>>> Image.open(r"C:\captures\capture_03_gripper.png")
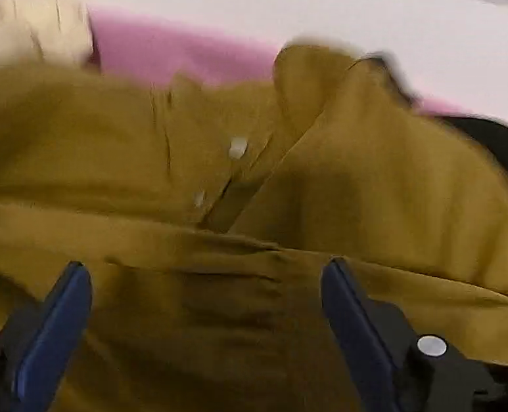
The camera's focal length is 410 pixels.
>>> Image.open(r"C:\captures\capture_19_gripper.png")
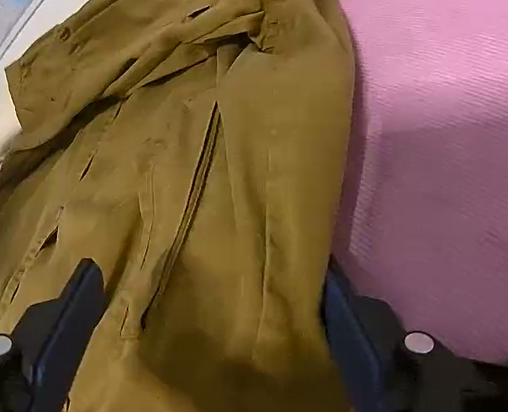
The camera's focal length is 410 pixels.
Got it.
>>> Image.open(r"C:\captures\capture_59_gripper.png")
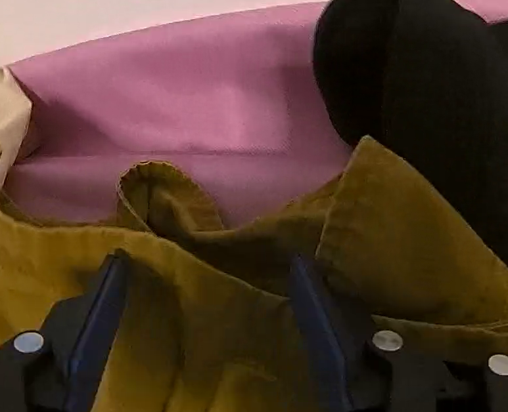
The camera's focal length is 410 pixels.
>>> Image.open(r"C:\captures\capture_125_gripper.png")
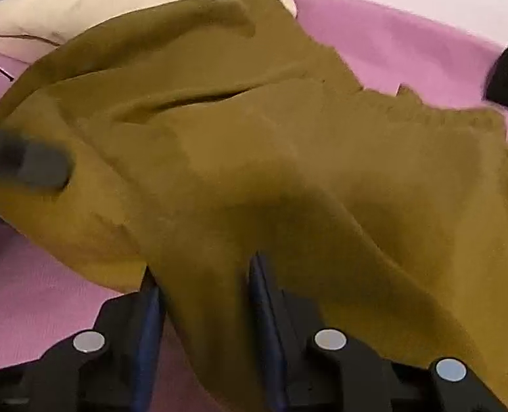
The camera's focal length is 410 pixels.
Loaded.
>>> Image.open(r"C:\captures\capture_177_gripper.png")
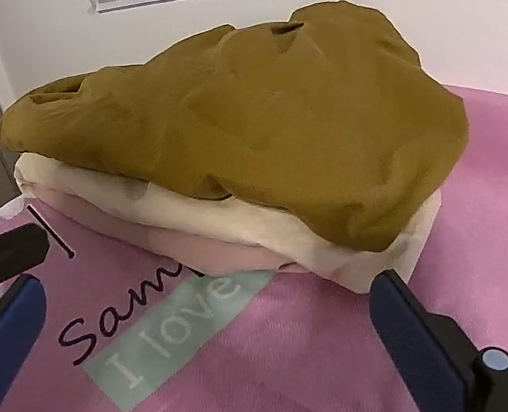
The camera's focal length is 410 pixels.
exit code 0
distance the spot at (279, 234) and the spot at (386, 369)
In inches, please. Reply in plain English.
The spot at (279, 234) and the spot at (386, 369) sit about 3.8 in from each other.

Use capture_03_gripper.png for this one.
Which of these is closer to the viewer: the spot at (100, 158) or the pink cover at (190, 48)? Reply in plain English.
Between the spot at (100, 158) and the pink cover at (190, 48), the one closer to the camera is the spot at (100, 158).

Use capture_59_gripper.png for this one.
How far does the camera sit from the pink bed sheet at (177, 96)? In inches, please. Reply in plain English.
The pink bed sheet at (177, 96) is at a depth of 9.8 in.

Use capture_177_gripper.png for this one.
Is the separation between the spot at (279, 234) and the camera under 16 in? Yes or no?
Yes.

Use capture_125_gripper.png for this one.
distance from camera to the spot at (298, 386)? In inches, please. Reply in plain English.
The distance from the camera to the spot at (298, 386) is 2.9 in.

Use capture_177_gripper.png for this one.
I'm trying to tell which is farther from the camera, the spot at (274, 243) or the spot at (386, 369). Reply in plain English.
Comparing how far the spot at (274, 243) and the spot at (386, 369) are from the camera, the farther is the spot at (274, 243).

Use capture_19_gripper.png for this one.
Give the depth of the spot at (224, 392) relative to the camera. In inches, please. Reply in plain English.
The distance from the camera to the spot at (224, 392) is 5.0 in.

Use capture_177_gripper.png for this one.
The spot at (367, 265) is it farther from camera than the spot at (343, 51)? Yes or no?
No.

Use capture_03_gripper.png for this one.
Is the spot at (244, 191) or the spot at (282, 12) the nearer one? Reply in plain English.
Between the spot at (244, 191) and the spot at (282, 12), the one more in the foreground is the spot at (244, 191).

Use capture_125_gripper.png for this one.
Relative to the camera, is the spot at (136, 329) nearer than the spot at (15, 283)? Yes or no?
Yes.

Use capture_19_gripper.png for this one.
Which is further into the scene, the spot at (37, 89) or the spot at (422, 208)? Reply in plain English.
Looking at the spot at (37, 89) and the spot at (422, 208), the one further back is the spot at (37, 89).

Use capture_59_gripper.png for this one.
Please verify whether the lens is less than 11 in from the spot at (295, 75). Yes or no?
Yes.

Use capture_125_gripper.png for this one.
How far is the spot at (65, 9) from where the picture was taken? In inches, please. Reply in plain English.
By my estimate, the spot at (65, 9) is 13.2 in from the camera.

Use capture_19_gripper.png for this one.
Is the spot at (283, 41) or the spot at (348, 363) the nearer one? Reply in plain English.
Of the spot at (348, 363) and the spot at (283, 41), the one nearer the lens is the spot at (348, 363).

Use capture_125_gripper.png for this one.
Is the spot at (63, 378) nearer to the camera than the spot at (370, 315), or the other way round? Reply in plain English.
Depth-wise, of the spot at (370, 315) and the spot at (63, 378), the nearer is the spot at (63, 378).

